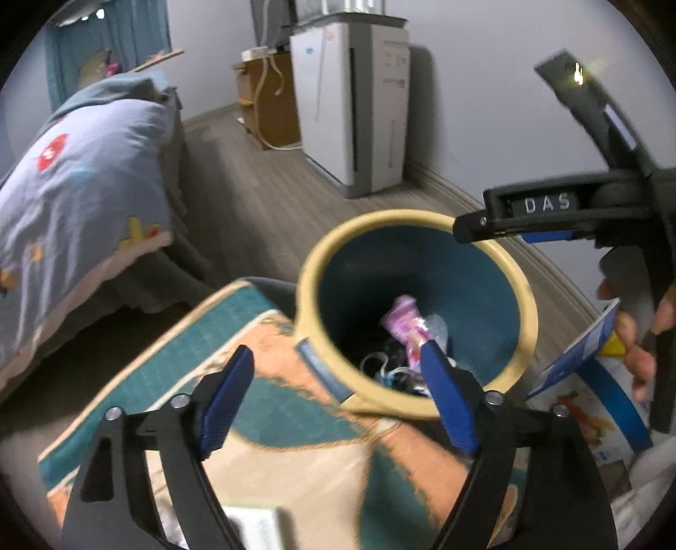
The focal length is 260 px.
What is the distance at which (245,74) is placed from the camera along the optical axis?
906 mm

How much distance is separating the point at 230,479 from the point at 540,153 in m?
0.786

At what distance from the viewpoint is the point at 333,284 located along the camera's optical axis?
0.312 metres

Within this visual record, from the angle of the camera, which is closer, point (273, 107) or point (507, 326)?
point (507, 326)

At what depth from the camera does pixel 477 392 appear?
0.073 m

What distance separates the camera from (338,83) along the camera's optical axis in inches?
21.76

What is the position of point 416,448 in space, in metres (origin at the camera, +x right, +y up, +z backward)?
(0.065, -0.142, -0.178)

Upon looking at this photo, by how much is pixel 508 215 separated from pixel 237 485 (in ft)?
0.912

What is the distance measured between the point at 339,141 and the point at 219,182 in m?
0.599

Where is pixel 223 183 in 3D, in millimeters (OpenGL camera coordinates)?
(-491, 410, -979)

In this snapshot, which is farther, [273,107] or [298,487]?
[273,107]

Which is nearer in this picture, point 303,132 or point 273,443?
point 273,443

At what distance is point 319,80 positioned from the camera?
2.010 feet

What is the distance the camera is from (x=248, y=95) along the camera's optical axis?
1027 millimetres

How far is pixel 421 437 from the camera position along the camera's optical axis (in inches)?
7.31

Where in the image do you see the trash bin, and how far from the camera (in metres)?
[524,305], 0.232 metres

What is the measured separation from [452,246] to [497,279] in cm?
7.9

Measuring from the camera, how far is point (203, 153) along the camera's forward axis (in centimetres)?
129.6
